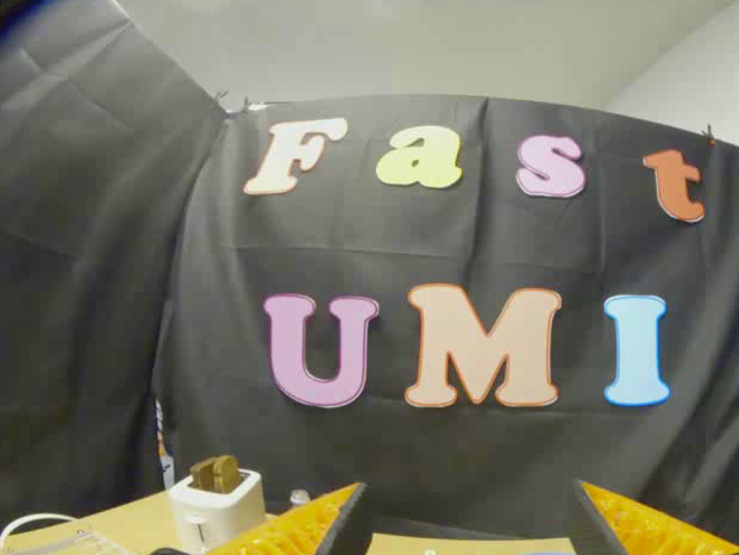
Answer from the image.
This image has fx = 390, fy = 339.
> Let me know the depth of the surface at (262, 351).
The camera is separated from the surface at (262, 351) by 96.4 cm.
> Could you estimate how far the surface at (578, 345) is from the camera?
The surface at (578, 345) appears at a camera distance of 78.0 cm.
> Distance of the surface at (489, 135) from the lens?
The z-distance from the camera to the surface at (489, 135) is 103.7 cm.
